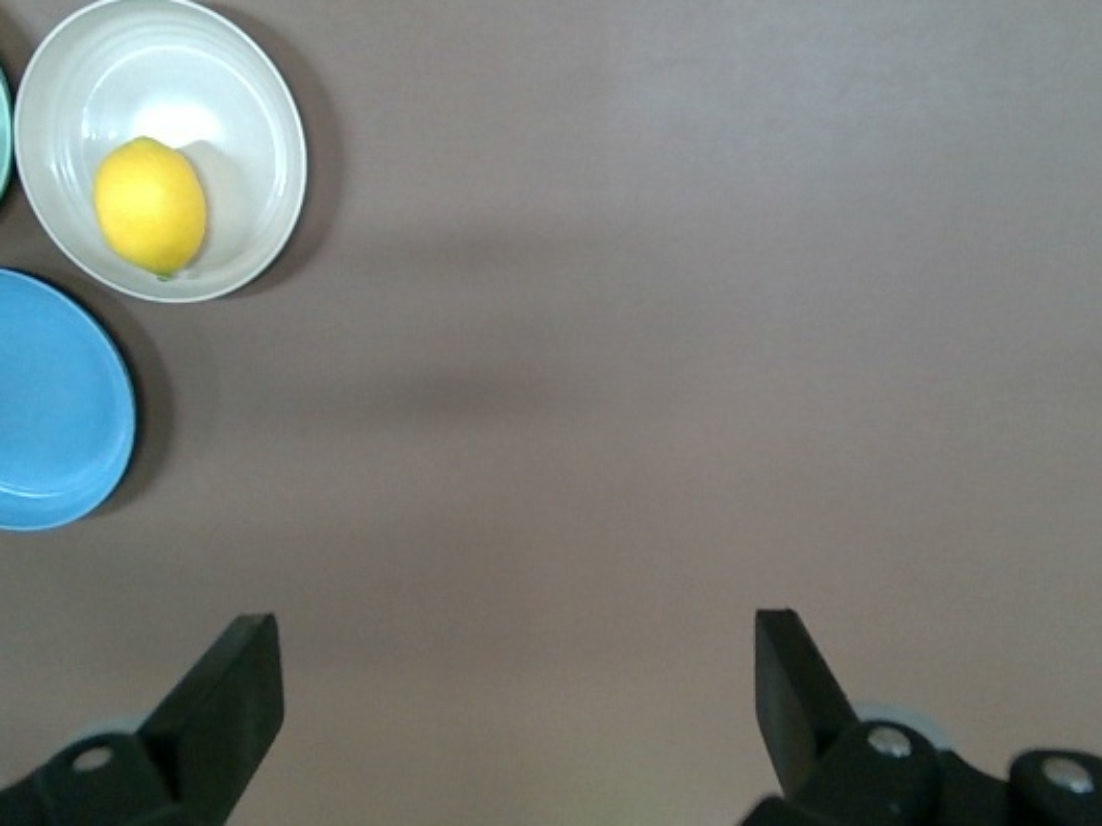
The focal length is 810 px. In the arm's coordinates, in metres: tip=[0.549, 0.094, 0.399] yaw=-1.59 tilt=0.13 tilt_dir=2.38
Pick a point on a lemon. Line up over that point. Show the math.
Lemon: at (151, 203)
Spot straight below the gripper: (601, 297)
Error right in the image ~ -0.271 m
Error up in the image ~ 0.067 m
Image right, in the arm's axes = (cos(yaw), sin(yaw)) = (cos(-1.59), sin(-1.59)) = (-0.019, -1.000)
Image up, in the arm's axes = (-sin(yaw), cos(yaw)) = (1.000, -0.019)
Move = error right * image right + error up * image up = -0.271 * (-0.019, -1.000) + 0.067 * (1.000, -0.019) = (0.072, 0.270) m
Target = tip + move = (0.549, 0.094) + (0.072, 0.270) = (0.621, 0.364) m
Distance to move = sqrt(0.072**2 + 0.270**2) = 0.279 m
Lined up to begin with (within 0.02 m)? 0.279 >= 0.02, so no
